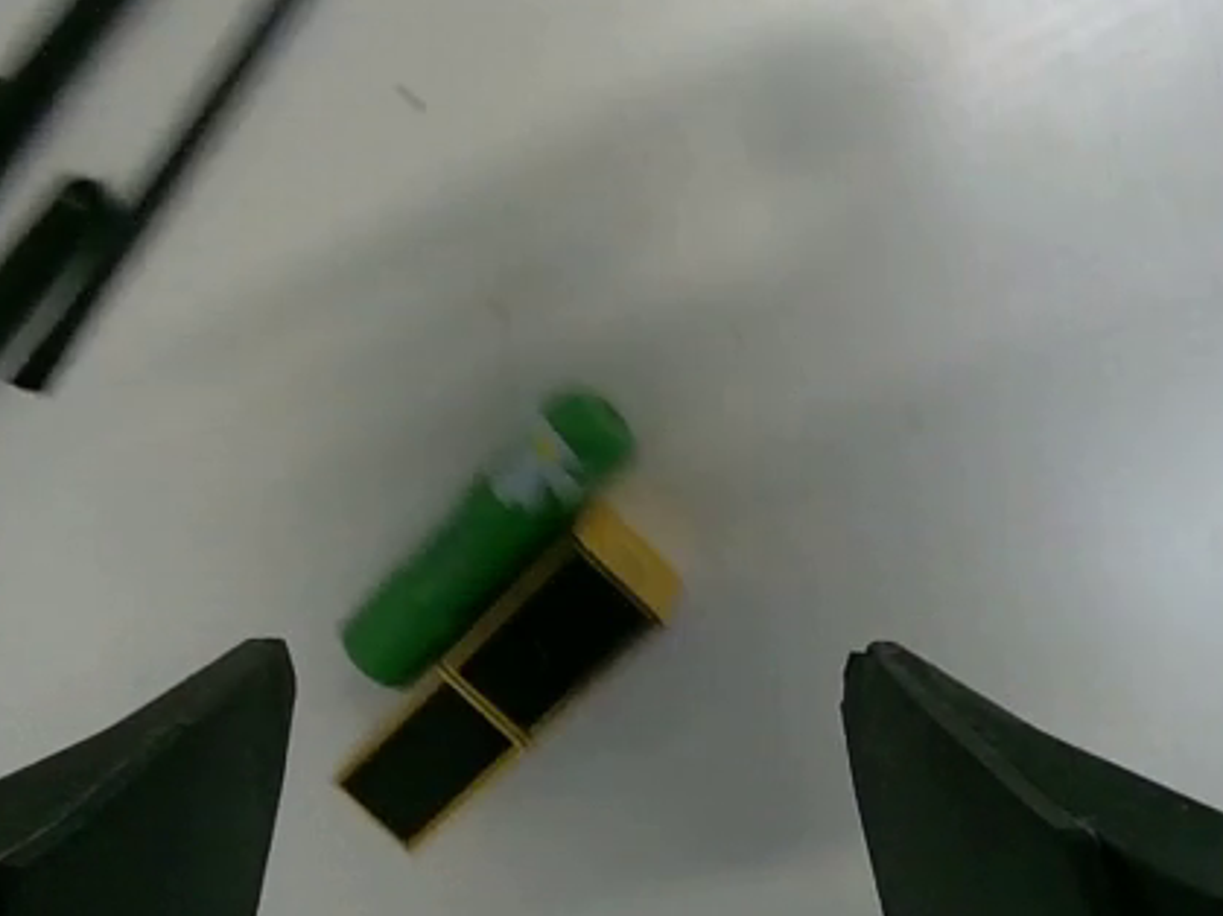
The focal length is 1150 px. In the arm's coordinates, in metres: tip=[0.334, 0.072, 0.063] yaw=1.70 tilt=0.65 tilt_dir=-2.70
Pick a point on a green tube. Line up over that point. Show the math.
Green tube: at (523, 500)
Where the gripper would land: (658, 517)
Offset right in the image ~ -0.020 m
Offset up in the image ~ 0.008 m
Image right, in the arm's axes = (cos(yaw), sin(yaw)) = (cos(1.70), sin(1.70)) = (-0.129, 0.992)
Image up, in the arm's axes = (-sin(yaw), cos(yaw)) = (-0.992, -0.129)
Move = offset right * image right + offset up * image up = -0.020 * (-0.129, 0.992) + 0.008 * (-0.992, -0.129) = (-0.005, -0.021) m
Target = tip + move = (0.334, 0.072) + (-0.005, -0.021) = (0.329, 0.051) m
Distance to move = sqrt((-0.005)**2 + (-0.021)**2) = 0.022 m
Lined up already (within 0.02 m)? 0.022 >= 0.02, so no
